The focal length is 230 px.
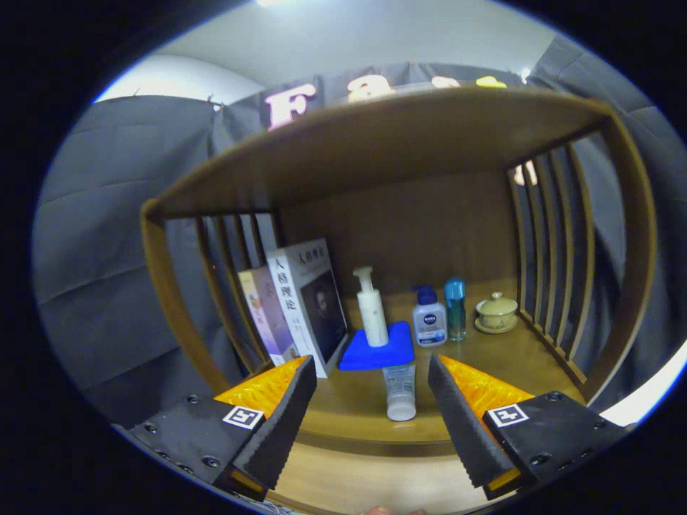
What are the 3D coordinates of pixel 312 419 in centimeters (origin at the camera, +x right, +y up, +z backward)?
(-5.6, -26.4, -25.8)

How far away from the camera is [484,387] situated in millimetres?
80

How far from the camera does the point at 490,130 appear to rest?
0.18 meters

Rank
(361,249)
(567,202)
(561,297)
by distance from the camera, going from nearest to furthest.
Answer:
(567,202), (561,297), (361,249)

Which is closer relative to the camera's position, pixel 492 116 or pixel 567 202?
pixel 492 116

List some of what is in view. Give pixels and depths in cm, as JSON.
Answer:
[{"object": "slim blue bottle", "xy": [455, 307], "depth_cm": 37.2}, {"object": "upright white pump bottle", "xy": [371, 315], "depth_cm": 41.6}, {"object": "blue cap", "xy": [427, 297], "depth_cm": 37.9}, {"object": "wooden countertop", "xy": [520, 357], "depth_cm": 26.4}, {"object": "small white-grey tube", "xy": [401, 392], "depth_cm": 24.9}, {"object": "saucer", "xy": [497, 331], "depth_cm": 34.9}]

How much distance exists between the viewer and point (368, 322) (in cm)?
42.0

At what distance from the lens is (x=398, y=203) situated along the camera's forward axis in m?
0.48

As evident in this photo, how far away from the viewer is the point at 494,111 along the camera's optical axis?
0.14m

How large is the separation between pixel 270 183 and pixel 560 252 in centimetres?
43.8

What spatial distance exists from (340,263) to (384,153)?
324 millimetres

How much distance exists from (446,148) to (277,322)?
410mm

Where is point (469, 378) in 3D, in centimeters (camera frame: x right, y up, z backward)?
(6.3, -7.2, -9.3)

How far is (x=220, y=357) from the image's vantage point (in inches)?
29.72

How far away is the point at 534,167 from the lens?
0.24 meters

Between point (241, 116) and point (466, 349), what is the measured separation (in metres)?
1.40

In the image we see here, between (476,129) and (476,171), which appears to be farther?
(476,171)

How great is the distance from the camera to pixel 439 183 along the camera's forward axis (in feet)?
1.46
